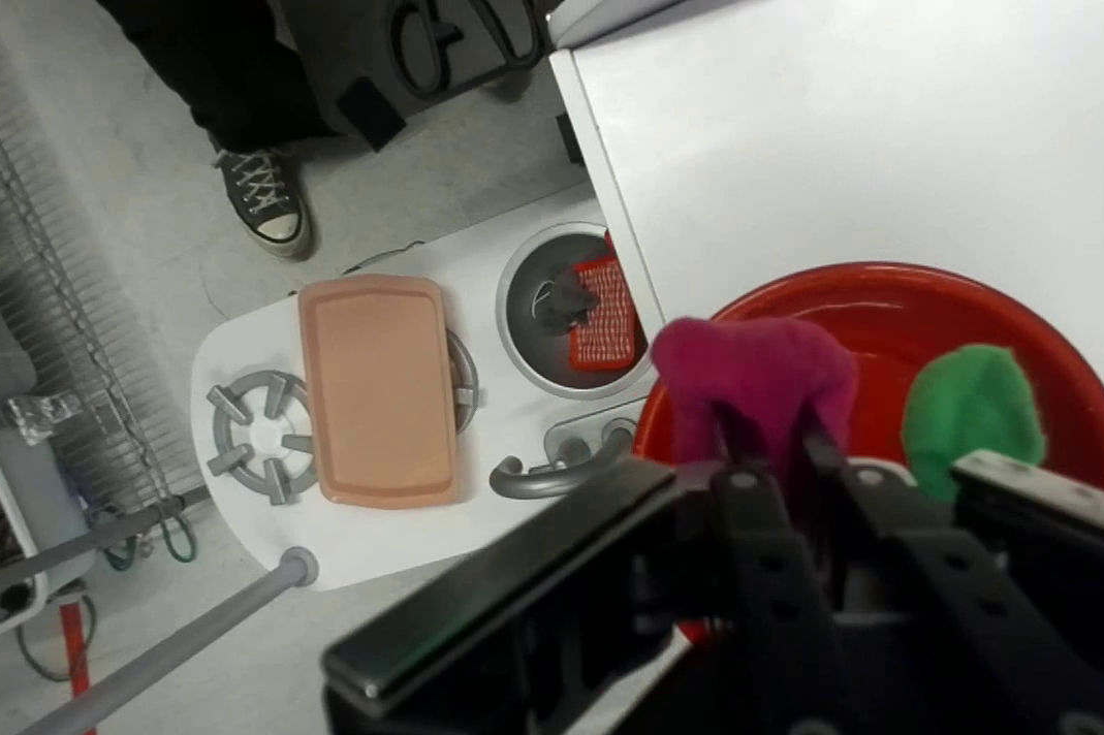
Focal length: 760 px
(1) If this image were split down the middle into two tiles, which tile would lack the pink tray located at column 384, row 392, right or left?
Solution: right
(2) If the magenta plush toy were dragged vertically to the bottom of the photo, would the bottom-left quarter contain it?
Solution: no
